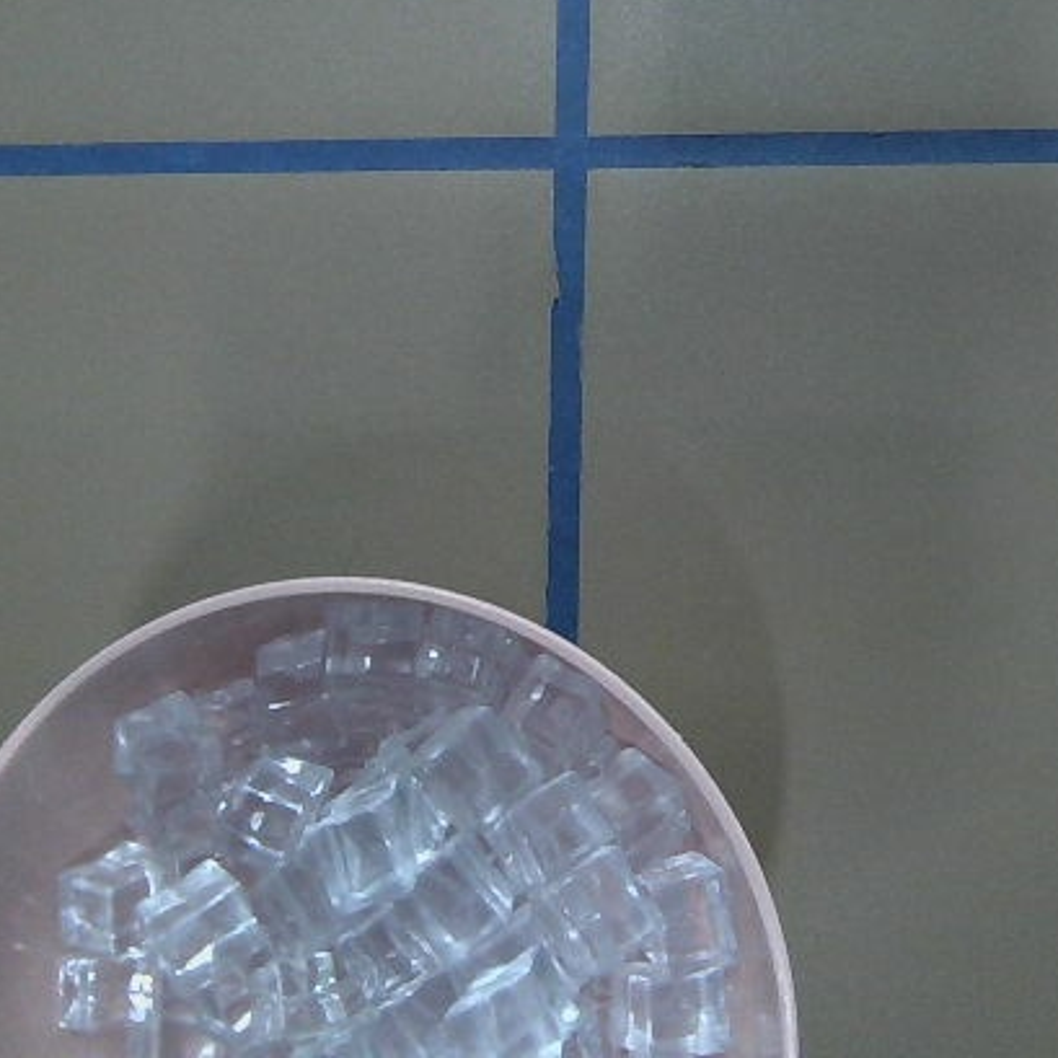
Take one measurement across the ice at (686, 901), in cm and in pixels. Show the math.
Real span ≈ 2.7 cm
Opposite edges: (677, 857), (700, 968)
Apparent span = √((700 − 677)² + (968 − 857)²) = 113 px
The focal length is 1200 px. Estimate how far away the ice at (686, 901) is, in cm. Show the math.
Distance from the camera = focal length × real span / apparent span = 1200 × 2.7 / 113 = 28.7 cm
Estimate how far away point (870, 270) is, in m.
0.35
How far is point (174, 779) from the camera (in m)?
0.30
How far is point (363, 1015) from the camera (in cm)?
30.1
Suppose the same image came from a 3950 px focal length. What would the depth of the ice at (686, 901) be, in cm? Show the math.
Distance from the camera = focal length × real span / apparent span = 3950 × 2.7 / 113 = 94.4 cm
